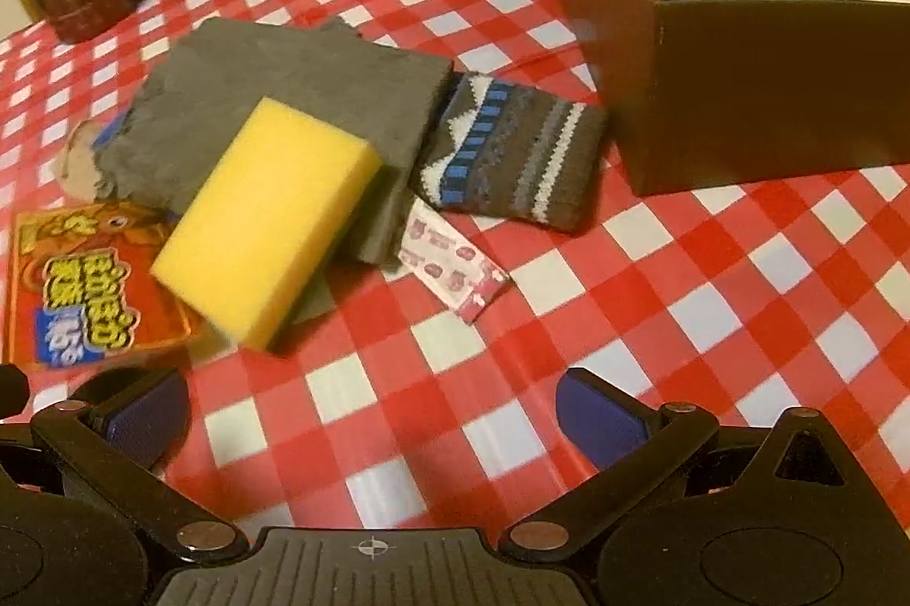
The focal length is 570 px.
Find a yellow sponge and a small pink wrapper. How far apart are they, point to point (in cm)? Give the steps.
Yellow sponge: at (267, 220), depth ≈ 25.8 cm
Small pink wrapper: at (450, 269), depth ≈ 26.4 cm
Offset across the image ≈ 8.7 cm
Depth offset = 26.4 − 25.8 = 0.6 cm
Distance = √(offset across the image² + depth offset²) = √(8.7² + 0.6²) = 8.7 cm
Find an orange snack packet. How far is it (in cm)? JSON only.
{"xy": [96, 292], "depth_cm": 27.4}
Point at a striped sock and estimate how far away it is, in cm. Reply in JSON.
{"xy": [515, 159], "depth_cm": 27.3}
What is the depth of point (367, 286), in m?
0.280
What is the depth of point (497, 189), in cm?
26.6
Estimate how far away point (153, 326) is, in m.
0.266
